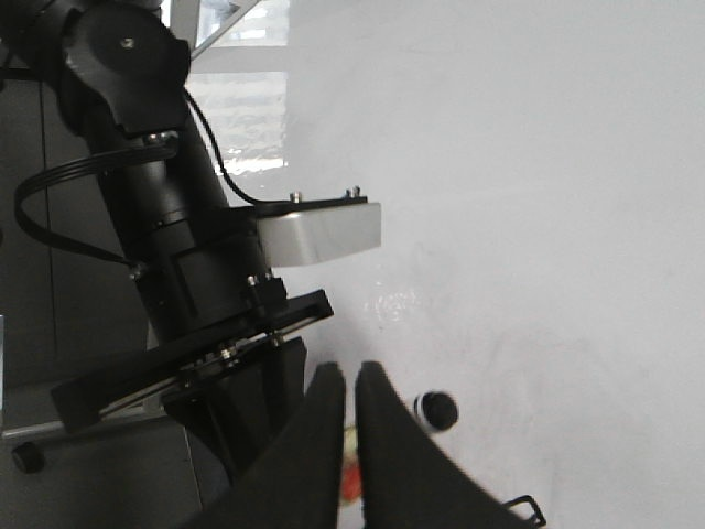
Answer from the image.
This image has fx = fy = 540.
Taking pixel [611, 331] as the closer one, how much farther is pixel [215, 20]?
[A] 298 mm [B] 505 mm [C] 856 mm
B
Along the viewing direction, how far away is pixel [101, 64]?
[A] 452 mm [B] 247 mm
B
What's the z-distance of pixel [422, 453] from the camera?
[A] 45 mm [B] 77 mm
B
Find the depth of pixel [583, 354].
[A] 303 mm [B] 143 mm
A
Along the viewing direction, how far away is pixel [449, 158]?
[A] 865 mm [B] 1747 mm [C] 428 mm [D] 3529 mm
C
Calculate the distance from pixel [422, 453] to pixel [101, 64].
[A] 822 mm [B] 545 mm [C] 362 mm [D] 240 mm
D
